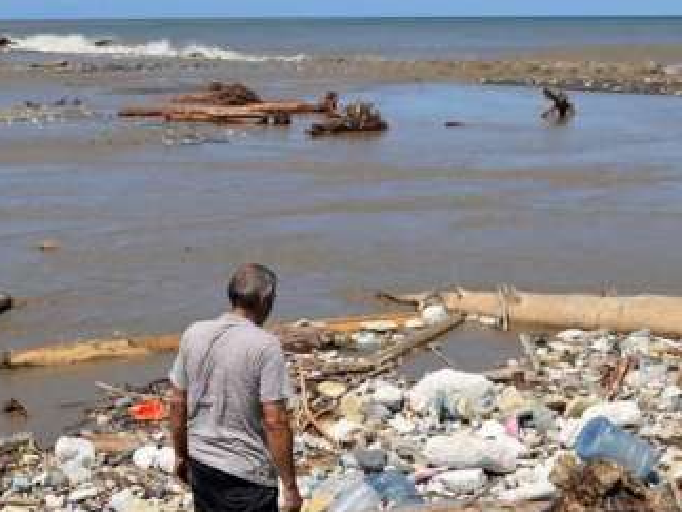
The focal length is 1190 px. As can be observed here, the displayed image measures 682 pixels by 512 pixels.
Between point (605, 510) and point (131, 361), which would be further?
point (131, 361)

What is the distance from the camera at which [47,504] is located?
602cm

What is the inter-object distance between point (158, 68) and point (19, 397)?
42608 mm

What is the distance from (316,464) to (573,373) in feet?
7.89

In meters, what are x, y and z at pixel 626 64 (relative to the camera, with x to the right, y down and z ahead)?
(11.52, -7.75, 49.14)

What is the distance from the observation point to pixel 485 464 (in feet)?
20.8

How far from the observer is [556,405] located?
24.7ft

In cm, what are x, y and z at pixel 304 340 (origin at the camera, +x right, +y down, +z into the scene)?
(-28, 64, 901)

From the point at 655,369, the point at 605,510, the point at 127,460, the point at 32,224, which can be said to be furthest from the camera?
the point at 32,224

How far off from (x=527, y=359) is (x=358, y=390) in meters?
1.43

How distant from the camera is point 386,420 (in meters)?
7.34

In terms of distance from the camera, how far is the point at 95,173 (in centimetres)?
1823

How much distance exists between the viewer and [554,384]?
7966 millimetres

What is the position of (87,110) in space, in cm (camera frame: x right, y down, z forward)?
(-619, -354, 2872)

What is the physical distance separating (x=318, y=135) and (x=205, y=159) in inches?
147

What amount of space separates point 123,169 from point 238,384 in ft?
49.5

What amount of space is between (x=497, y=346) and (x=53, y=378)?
3.41m

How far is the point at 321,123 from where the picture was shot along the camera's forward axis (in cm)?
2508

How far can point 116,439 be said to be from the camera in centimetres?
699

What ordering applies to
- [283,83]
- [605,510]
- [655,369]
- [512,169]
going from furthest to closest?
[283,83] → [512,169] → [655,369] → [605,510]

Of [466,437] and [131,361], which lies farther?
[131,361]

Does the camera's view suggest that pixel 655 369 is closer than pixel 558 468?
No

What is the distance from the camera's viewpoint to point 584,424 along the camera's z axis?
6.74 m
